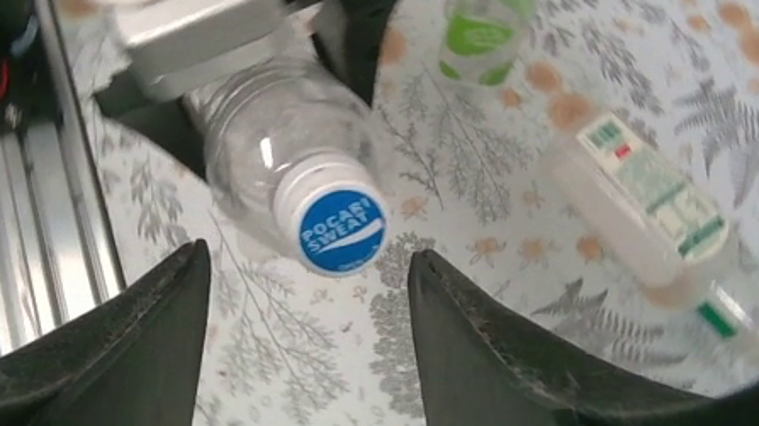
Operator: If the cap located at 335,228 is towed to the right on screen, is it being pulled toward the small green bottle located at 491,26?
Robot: yes
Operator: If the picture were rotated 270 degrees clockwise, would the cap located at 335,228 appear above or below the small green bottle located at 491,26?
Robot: below
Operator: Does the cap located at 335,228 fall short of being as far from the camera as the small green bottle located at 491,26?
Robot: yes
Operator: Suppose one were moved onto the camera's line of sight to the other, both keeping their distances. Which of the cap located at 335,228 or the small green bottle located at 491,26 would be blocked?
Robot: the small green bottle
